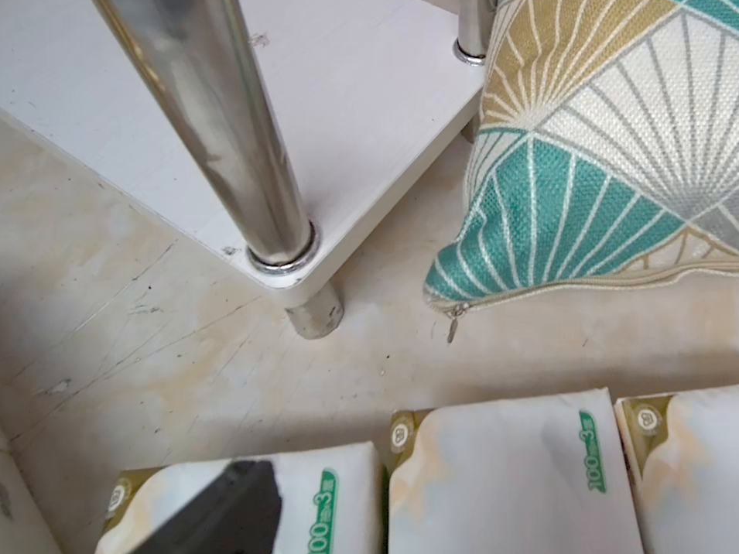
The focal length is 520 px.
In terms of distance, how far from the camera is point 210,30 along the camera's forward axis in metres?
0.155

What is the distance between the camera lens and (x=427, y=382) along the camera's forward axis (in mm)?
274

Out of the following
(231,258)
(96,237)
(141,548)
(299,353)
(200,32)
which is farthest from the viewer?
(96,237)

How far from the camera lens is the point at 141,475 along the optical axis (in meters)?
0.224

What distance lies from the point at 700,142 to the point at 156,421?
0.881 feet

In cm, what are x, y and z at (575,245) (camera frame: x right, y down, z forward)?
(7.6, -1.0, 18.0)

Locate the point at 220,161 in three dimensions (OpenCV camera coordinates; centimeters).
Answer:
(-4.7, -3.8, 19.2)

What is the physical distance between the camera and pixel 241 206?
0.212 metres

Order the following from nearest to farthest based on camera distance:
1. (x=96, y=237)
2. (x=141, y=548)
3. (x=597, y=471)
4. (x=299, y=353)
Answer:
(x=141, y=548)
(x=597, y=471)
(x=299, y=353)
(x=96, y=237)

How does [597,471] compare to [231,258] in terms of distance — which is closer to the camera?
[597,471]

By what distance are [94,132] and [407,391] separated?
0.645 ft

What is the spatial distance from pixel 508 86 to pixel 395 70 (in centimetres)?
11.1

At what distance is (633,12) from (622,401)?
0.145 meters

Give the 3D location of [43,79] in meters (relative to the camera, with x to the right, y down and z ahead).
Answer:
(-0.167, -0.102, 0.325)

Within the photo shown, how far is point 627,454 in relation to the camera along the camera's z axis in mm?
193

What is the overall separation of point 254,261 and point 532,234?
0.399ft

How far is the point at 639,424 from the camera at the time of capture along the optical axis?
19.2cm

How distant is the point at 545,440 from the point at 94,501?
7.75 inches

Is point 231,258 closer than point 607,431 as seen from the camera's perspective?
No

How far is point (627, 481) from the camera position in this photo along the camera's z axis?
18.6cm

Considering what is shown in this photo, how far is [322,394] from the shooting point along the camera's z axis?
281 mm

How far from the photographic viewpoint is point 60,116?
0.308 metres

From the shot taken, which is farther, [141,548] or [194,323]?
[194,323]
